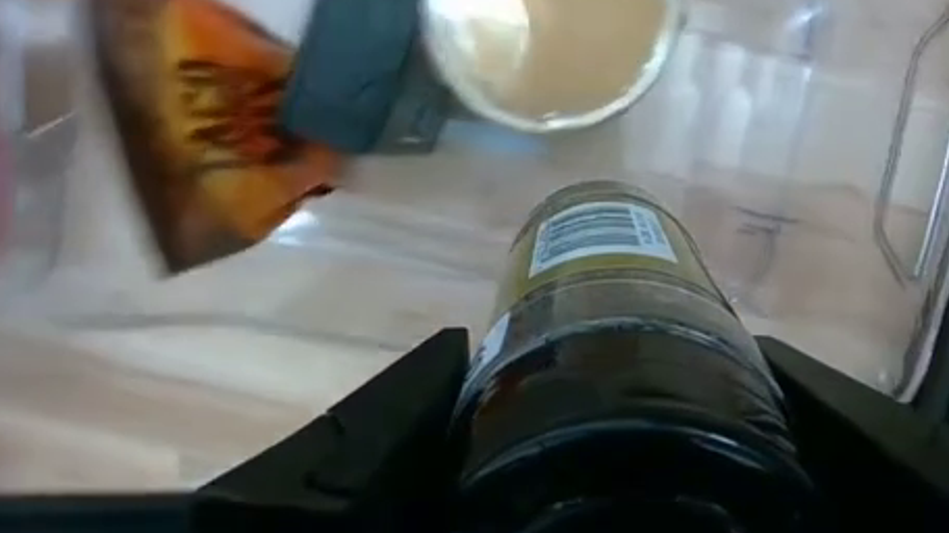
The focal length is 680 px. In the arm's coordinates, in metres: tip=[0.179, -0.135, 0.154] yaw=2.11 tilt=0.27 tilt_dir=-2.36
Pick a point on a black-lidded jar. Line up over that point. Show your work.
Black-lidded jar: at (635, 511)
Where the gripper would land: (611, 362)
Gap right in the picture ≈ 0.001 m
Gap up in the picture ≈ -0.001 m
Picture right, in the arm's axes = (cos(yaw), sin(yaw)) = (cos(2.11), sin(2.11)) = (-0.513, 0.858)
Picture up, in the arm's axes = (-sin(yaw), cos(yaw)) = (-0.858, -0.513)
Move = gap right · picture right + gap up · picture up = 0.001 · (-0.513, 0.858) + (-0.001) · (-0.858, -0.513) = (0.000, 0.001) m
New position = tip + move = (0.179, -0.135) + (0.000, 0.001) = (0.179, -0.134) m
Distance to move = √(0.000² + 0.001²) = 0.001 m
Lined up already (within 0.02 m)? 0.001 < 0.02, so yes
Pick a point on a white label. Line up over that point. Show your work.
White label: at (598, 230)
Where the gripper would land: (611, 362)
Gap right in the picture ≈ -0.002 m
Gap up in the picture ≈ 0.021 m
Picture right, in the arm's axes = (cos(yaw), sin(yaw)) = (cos(2.11), sin(2.11)) = (-0.513, 0.858)
Picture up, in the arm's axes = (-sin(yaw), cos(yaw)) = (-0.858, -0.513)
Move = gap right · picture right + gap up · picture up = -0.002 · (-0.513, 0.858) + 0.021 · (-0.858, -0.513) = (-0.017, -0.012) m
New position = tip + move = (0.179, -0.135) + (-0.017, -0.012) = (0.162, -0.147) m
Distance to move = √((-0.017)² + (-0.012)²) = 0.021 m
Lined up already (within 0.02 m)? 0.021 ≥ 0.02, so no
